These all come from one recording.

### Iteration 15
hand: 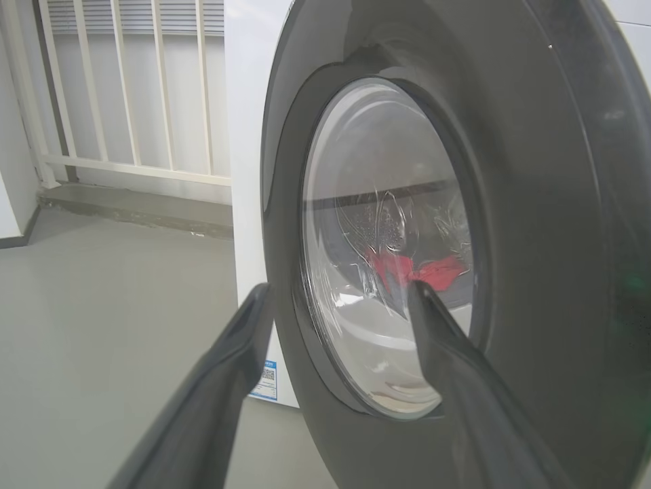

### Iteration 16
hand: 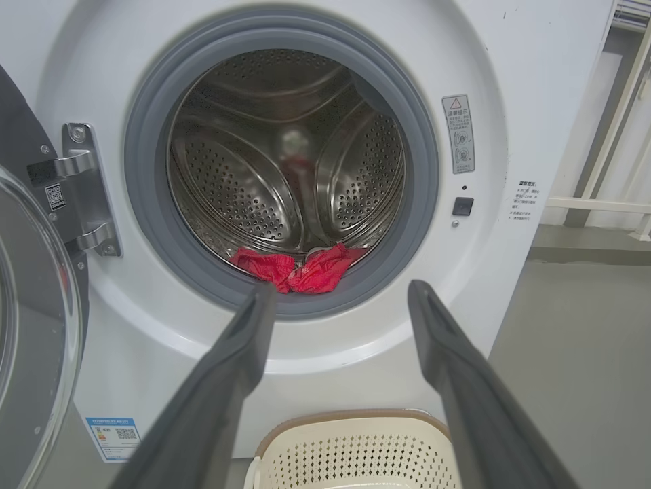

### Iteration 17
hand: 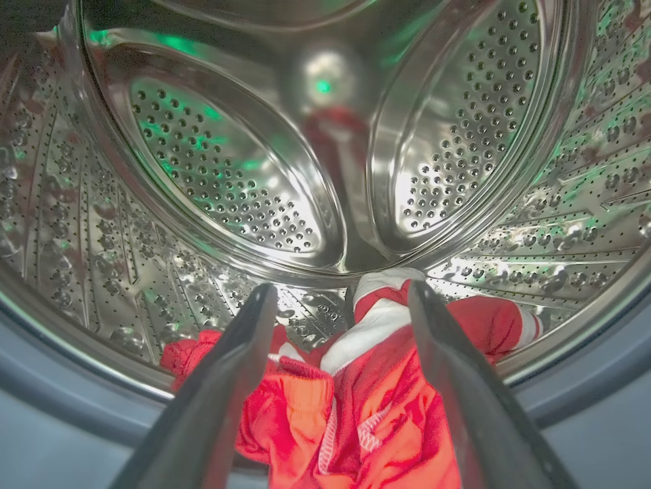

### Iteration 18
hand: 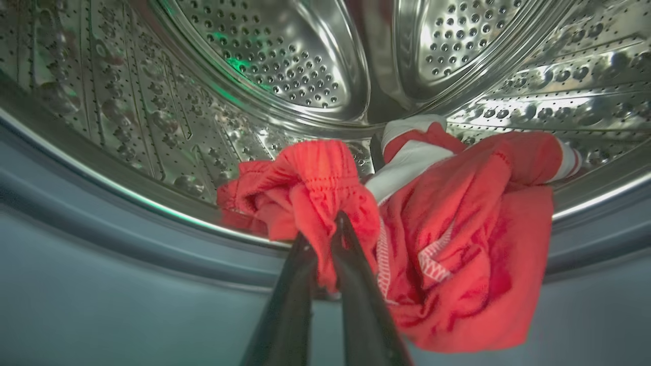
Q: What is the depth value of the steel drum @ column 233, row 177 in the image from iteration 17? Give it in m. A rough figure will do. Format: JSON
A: {"estimate_m": 0.4}
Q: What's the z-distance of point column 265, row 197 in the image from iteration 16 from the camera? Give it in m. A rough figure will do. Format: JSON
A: {"estimate_m": 0.7}
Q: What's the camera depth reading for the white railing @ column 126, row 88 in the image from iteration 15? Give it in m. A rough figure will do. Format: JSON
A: {"estimate_m": 1.5}
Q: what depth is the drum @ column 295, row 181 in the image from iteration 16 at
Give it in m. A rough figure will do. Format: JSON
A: {"estimate_m": 0.7}
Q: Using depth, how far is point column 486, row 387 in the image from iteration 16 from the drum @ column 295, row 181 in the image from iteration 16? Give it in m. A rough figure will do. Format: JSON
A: {"estimate_m": 0.7}
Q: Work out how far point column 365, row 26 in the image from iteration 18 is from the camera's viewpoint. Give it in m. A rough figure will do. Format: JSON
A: {"estimate_m": 0.3}
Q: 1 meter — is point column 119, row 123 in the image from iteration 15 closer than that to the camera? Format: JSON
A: {"estimate": false}
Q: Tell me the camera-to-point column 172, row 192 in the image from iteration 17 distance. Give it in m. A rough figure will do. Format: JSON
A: {"estimate_m": 0.4}
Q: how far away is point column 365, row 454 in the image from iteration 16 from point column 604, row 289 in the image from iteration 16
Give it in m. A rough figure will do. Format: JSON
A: {"estimate_m": 1.2}
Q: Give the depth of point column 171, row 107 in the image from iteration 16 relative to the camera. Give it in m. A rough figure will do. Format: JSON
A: {"estimate_m": 0.3}
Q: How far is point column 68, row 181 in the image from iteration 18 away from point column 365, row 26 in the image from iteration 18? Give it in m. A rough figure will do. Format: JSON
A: {"estimate_m": 0.3}
